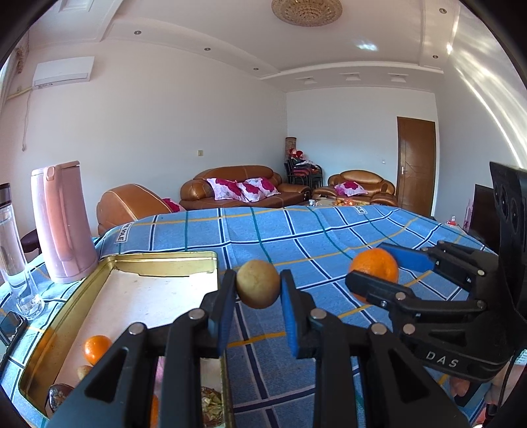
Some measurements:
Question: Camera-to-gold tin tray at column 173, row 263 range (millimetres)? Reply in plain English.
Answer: The range from the camera to the gold tin tray at column 173, row 263 is 296 mm.

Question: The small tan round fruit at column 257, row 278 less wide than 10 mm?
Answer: no

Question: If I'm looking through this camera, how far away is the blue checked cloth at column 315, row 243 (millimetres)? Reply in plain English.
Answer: The distance from the camera to the blue checked cloth at column 315, row 243 comes out to 425 mm.

